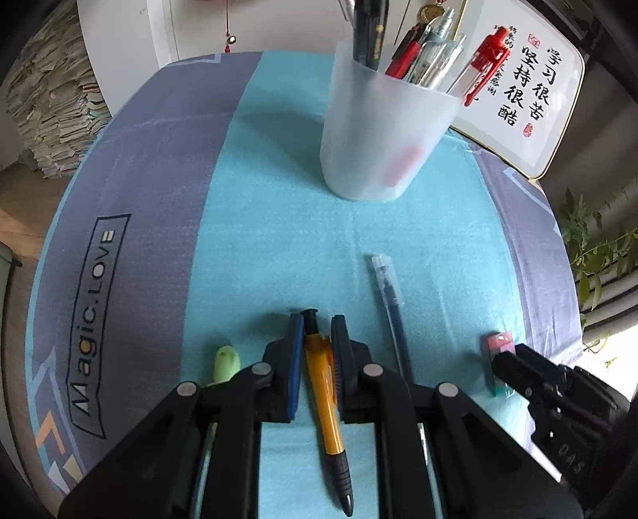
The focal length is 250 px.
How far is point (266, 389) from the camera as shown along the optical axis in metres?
0.07

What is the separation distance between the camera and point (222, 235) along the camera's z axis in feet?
0.47

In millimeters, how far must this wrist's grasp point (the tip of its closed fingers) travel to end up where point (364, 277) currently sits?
40

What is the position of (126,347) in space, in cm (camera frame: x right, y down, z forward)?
(-11.8, 5.3, 10.7)

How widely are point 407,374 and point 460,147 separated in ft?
0.77

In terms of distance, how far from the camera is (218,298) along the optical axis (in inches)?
5.08

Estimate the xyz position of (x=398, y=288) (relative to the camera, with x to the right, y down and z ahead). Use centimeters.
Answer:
(4.8, 1.7, 14.5)

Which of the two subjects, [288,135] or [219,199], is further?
[288,135]

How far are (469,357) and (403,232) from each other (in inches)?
3.93

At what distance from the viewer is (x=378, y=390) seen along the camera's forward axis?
6.8cm

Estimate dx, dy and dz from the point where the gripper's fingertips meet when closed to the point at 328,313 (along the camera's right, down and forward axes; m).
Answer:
(0.005, -0.006, 0.005)

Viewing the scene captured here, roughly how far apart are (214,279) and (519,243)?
0.26 meters

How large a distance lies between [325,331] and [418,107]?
12.4cm

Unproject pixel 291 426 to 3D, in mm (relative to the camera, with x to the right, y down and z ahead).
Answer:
(-15, 87, 107)

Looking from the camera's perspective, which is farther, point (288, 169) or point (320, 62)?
point (320, 62)

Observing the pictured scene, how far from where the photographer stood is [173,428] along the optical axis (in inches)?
1.79

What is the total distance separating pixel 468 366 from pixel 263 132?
0.24m

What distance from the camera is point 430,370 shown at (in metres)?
0.13

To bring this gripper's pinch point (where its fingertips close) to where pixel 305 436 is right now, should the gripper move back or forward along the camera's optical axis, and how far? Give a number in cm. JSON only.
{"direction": "back", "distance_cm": 2.5}

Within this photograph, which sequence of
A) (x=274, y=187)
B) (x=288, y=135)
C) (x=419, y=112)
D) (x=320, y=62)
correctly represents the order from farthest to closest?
(x=320, y=62) > (x=288, y=135) > (x=274, y=187) > (x=419, y=112)

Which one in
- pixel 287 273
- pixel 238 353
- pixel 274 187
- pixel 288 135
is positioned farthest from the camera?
pixel 288 135

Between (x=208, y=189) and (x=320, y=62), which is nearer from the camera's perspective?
(x=208, y=189)

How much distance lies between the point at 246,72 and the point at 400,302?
0.31 meters

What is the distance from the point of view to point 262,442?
10.1 cm

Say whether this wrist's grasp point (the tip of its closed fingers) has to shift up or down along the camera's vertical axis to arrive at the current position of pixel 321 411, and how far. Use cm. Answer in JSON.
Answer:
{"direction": "down", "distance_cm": 4.2}

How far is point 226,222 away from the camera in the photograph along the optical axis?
0.484 feet

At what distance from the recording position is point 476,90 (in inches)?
3.07
